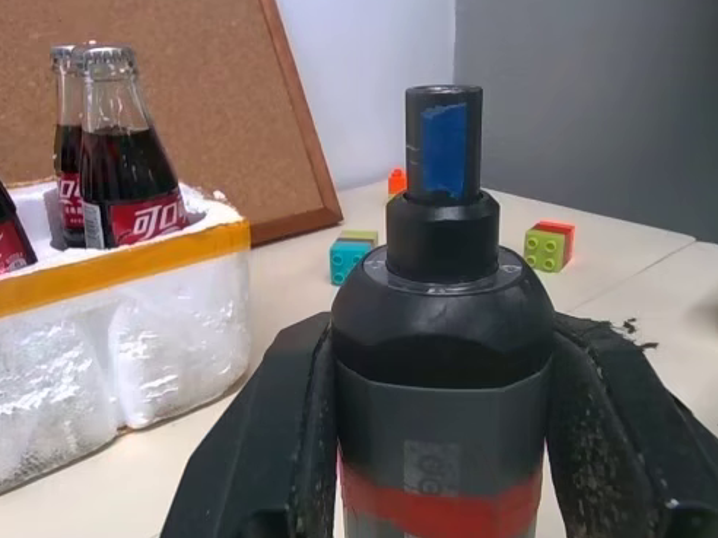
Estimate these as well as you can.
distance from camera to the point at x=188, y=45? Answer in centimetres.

56.7 centimetres.

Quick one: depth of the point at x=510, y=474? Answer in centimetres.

8.2 centimetres.

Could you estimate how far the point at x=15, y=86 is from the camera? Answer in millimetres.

471 millimetres.

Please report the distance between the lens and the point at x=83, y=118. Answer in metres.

0.289 metres.

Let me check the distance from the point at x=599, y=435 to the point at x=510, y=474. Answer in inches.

0.7 inches.

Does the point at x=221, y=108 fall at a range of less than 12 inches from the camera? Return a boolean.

False

